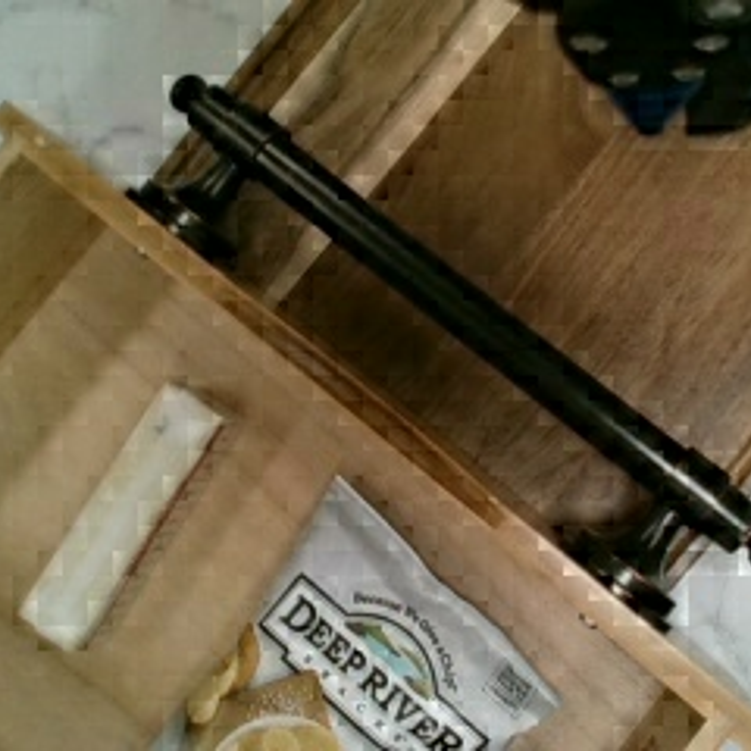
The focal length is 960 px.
Q: width of the butter at [123, 517]? Answer in a sentence.
A: It measures about 3.1 centimeters.
Q: Could you tell me how far apart the snack bag at [398, 649] and the cutting board at [686, 295] really are? Answer in a sentence.
A: It comes to 19.9 centimeters.
Q: Measure the butter at [123, 517] for me, longest side. Answer in a sentence.
A: It's about 11.8 centimeters long.
